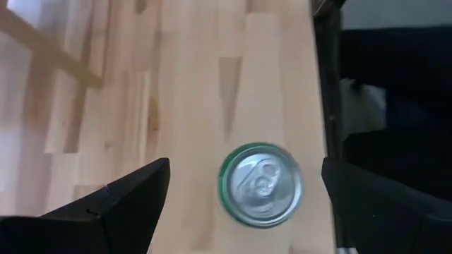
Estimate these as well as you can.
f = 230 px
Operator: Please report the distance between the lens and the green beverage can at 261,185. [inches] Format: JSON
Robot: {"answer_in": 6.4}
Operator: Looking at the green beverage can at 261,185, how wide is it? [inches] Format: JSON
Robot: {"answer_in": 2.3}
